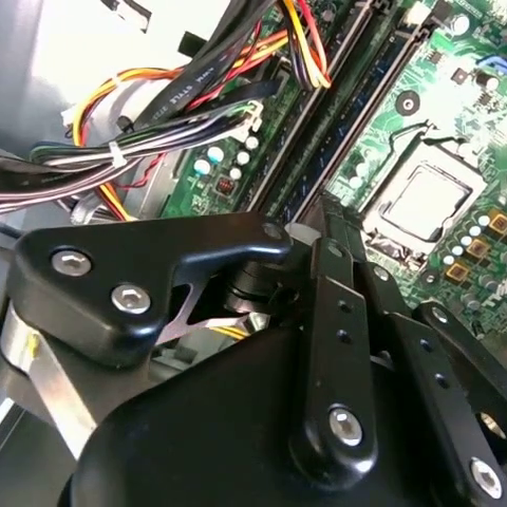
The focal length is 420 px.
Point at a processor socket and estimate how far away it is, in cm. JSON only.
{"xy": [430, 190], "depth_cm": 21.7}
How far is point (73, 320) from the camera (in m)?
0.066
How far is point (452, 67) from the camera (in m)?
0.191
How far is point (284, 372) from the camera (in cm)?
7.7
